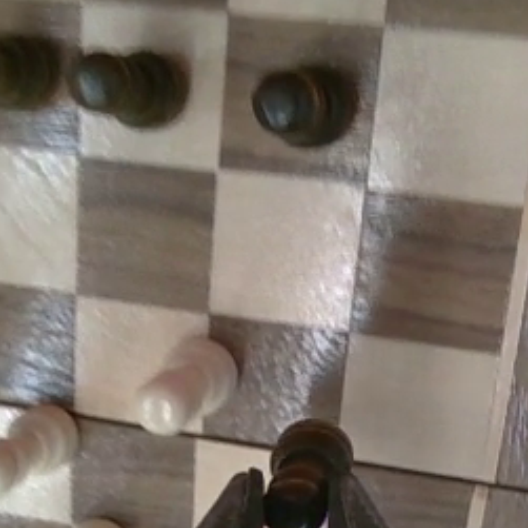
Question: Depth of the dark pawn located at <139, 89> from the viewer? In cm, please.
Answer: approx. 15.0 cm

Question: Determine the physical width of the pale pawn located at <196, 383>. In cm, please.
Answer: approx. 1.3 cm

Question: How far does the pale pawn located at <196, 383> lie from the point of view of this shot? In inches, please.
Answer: approx. 6.4 in

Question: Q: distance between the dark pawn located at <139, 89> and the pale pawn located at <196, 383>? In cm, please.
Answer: approx. 5.6 cm

